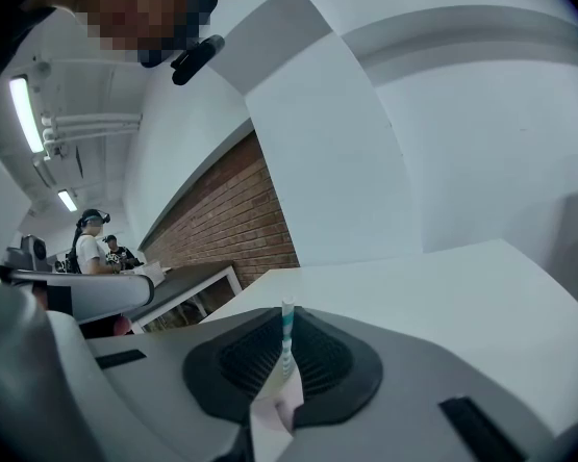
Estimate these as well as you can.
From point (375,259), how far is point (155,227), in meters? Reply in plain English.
Point (155,227) lies at a distance from point (375,259) of about 2.900 m.
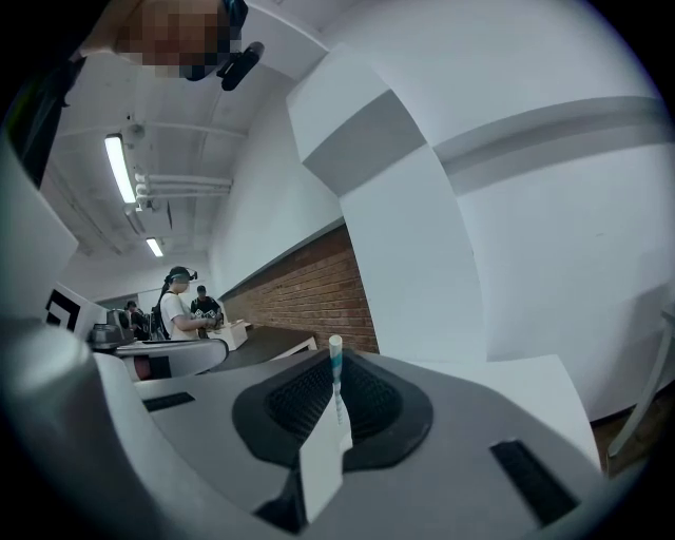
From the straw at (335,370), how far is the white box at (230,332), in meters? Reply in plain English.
The white box at (230,332) lies at a distance from the straw at (335,370) of about 1.490 m.
